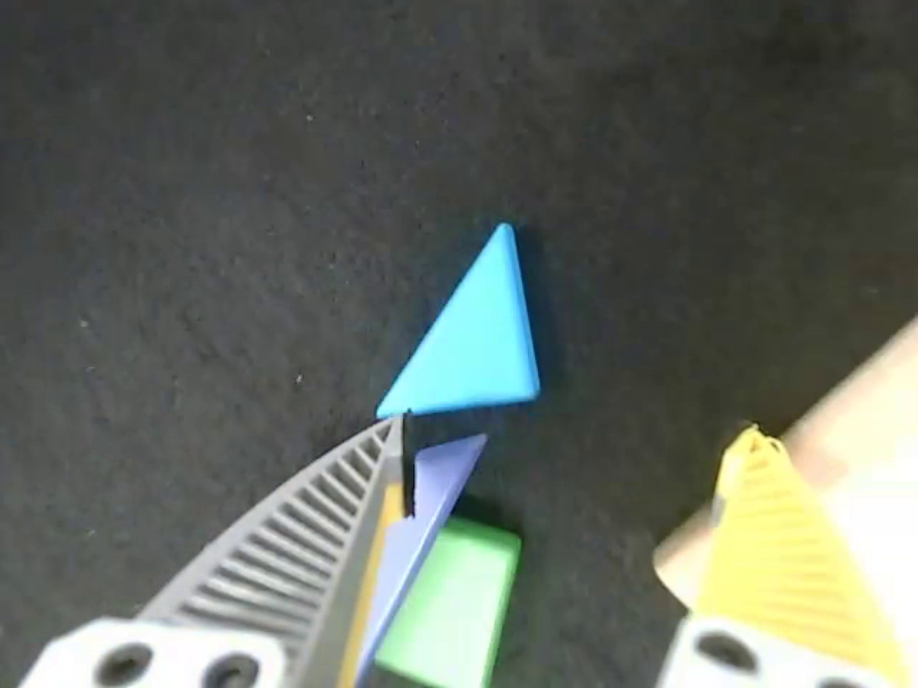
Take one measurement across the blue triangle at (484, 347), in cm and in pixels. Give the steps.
Physical span ≈ 2.3 cm
Opposite edges: (437, 317), (539, 384)
Apparent span = √((539 - 437)² + (384 - 317)²) = 122 px
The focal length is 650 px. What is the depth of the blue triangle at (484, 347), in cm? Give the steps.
Distance = focal length × physical span / apparent span = 650 × 2.3 / 122 = 12.3 cm
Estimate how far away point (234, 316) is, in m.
0.146
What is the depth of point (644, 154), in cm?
11.7
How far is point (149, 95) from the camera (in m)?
0.144
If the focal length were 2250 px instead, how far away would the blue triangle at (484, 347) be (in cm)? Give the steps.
Distance = focal length × physical span / apparent span = 2250 × 2.3 / 122 = 42.4 cm
